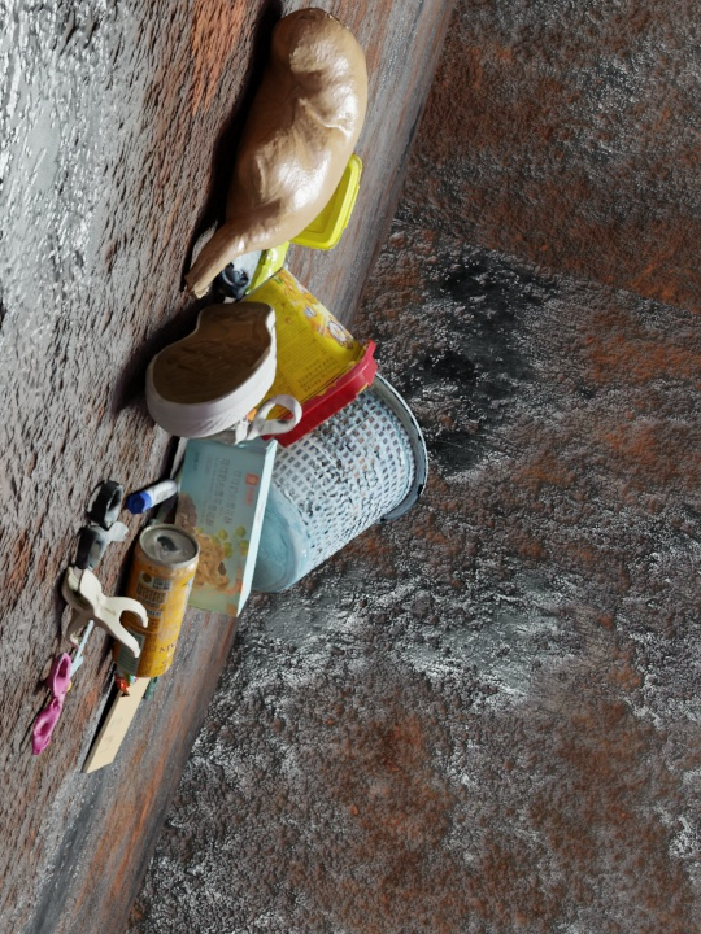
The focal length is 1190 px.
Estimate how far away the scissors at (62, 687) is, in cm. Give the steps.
Edge pixels: (87, 624), (36, 754)
Physical size across the line of sight ≈ 10.8 cm
Size in pixels = √((87 - 36)² + (754 - 624)²) = 140 px
Distance = focal length · physical size / size in pixels = 1190 · 10.8 / 140 = 91.8 cm
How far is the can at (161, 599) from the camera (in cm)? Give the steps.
Edge pixels: (172, 524), (142, 677)
Physical size across the line of sight ≈ 14.2 cm
Size in pixels = √((172 - 142)² + (677 - 524)²) = 156 px
Distance = focal length · physical size / size in pixels = 1190 · 14.2 / 156 = 108.3 cm
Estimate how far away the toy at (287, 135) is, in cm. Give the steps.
Edge pixels: (303, 9), (201, 296)
Physical size across the line of sight ≈ 22.5 cm
Size in pixels = √((303 - 201)² + (296 - 9)²) = 305 px
Distance = focal length · physical size / size in pixels = 1190 · 22.5 / 305 = 87.8 cm
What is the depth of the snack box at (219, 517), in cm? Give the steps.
Edge pixels: (230, 444), (204, 610)
Physical size across the line of sight ≈ 15.5 cm
Size in pixels = √((230 - 204)² + (610 - 444)²) = 168 px
Distance = focal length · physical size / size in pixels = 1190 · 15.5 / 168 = 109.8 cm
